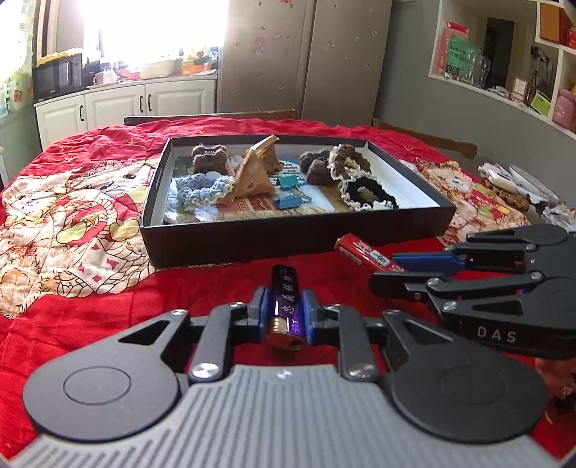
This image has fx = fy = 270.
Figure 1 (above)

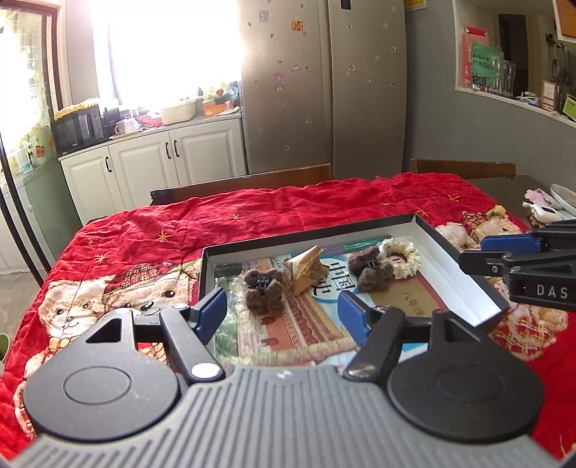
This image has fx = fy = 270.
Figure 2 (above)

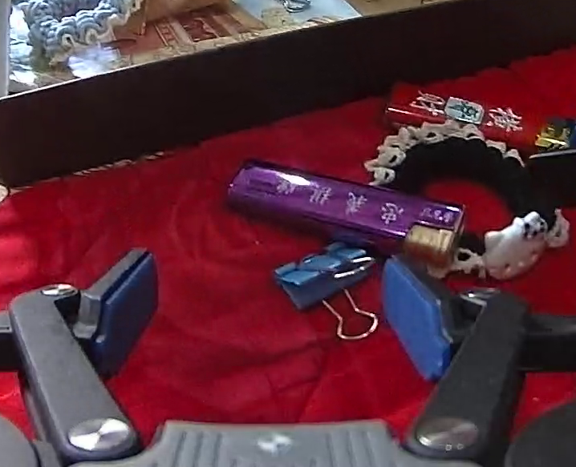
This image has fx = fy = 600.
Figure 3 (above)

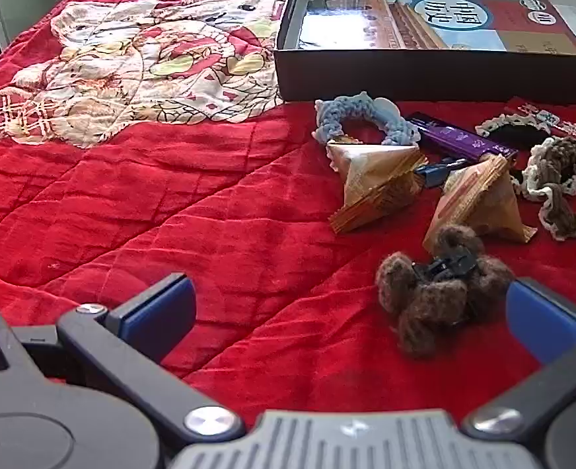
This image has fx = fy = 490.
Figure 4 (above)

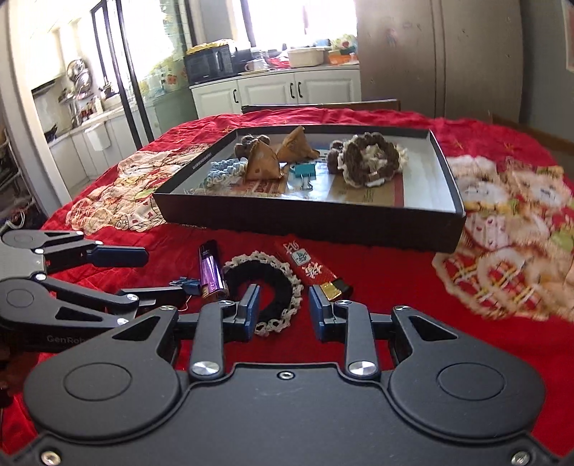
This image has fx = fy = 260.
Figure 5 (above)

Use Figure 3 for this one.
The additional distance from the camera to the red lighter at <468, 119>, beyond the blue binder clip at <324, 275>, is 44 mm.
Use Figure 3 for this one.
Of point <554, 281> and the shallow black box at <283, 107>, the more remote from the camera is the shallow black box at <283, 107>.
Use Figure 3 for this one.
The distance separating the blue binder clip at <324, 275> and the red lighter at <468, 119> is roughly 95 mm.
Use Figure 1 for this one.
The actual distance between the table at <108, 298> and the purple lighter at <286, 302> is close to 137 mm.
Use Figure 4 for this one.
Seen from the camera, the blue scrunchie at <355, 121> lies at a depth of 311 mm.
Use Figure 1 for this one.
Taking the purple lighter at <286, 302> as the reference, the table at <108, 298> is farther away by 28 mm.
